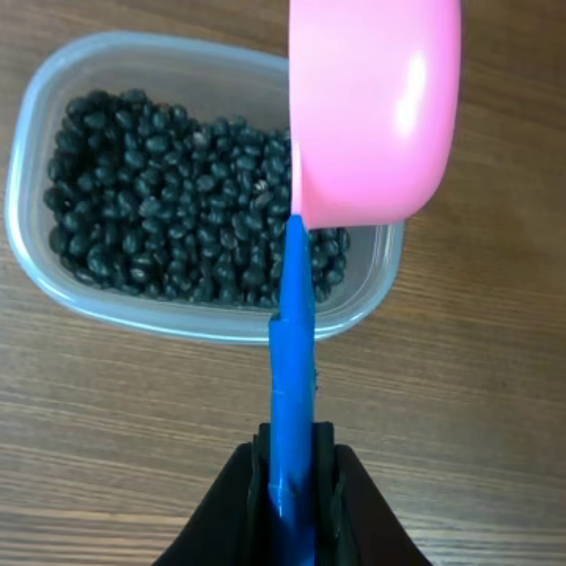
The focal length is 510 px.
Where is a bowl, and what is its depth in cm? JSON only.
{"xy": [227, 80], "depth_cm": 22.3}
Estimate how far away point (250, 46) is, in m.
0.289
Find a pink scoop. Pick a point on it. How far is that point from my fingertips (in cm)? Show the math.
Where the fingertips would meet: pixel (295, 469), depth ~ 9.5 cm
Pink scoop: pixel (373, 47), depth ~ 10.5 cm
Forward = object depth - fingertip depth = 10.5 - 9.5 = 1.0 cm
Right of the fingertips ~ 1.6 cm
Down from the fingertips ~ -8.3 cm
Straight-line distance = sqrt(forward**2 + right**2 + down**2) = sqrt(1.0**2 + 1.6**2 + (-8.3)**2) = 8.5 cm
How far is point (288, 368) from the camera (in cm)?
8.3
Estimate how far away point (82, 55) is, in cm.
19.9
